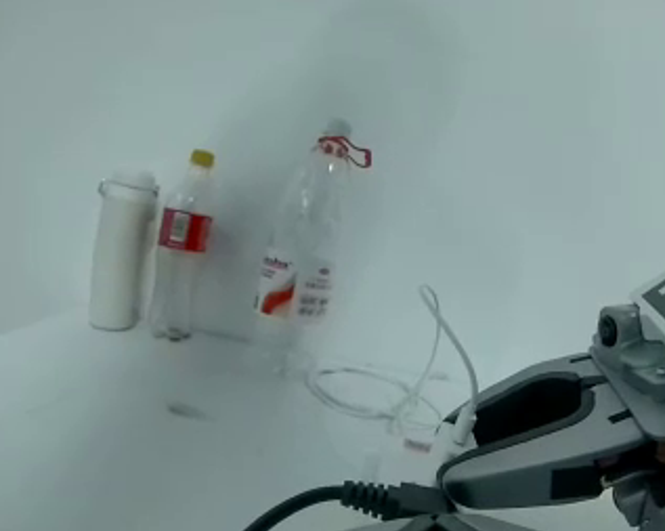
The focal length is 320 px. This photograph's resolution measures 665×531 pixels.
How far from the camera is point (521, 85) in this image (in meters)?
0.487

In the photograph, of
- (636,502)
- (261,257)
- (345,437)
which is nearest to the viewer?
(636,502)

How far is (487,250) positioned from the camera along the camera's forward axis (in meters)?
0.487

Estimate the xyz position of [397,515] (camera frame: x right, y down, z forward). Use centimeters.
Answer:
(2.3, 10.7, 10.8)

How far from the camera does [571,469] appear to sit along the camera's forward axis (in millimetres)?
84

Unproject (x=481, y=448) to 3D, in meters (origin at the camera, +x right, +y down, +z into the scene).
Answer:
(0.067, 0.084, 0.119)

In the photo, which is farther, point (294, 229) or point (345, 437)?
point (294, 229)

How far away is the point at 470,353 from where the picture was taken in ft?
1.605

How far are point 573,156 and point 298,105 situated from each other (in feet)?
1.568

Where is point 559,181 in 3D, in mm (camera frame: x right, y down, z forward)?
(389, -178, 492)

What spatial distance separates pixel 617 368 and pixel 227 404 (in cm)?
31.6

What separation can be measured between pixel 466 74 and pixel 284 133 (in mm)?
300

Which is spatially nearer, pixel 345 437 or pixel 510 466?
pixel 510 466

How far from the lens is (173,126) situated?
46.2 cm

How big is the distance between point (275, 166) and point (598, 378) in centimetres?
45.5

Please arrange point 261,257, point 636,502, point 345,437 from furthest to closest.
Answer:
1. point 261,257
2. point 345,437
3. point 636,502

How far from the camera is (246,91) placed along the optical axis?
1.532 feet

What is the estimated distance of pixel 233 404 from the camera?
0.293 meters

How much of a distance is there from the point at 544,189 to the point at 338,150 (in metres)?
0.363

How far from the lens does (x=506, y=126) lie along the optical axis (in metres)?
0.486

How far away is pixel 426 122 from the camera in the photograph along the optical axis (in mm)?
480

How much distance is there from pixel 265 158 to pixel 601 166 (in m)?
0.602

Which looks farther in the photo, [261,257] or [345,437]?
[261,257]
